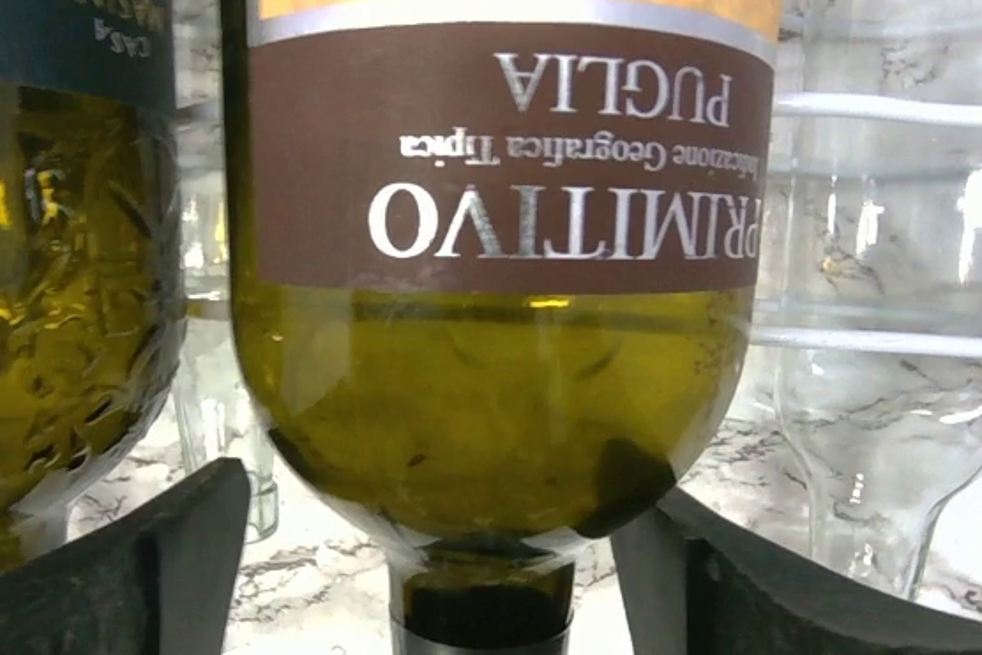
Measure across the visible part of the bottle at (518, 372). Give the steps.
Physical size ≈ 6.3 cm
Opposite edges: (244, 372), (739, 372)
Size in the image = 739 - 244 = 495 px
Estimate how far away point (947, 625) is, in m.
0.07
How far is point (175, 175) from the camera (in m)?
0.13
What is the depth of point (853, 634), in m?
0.06
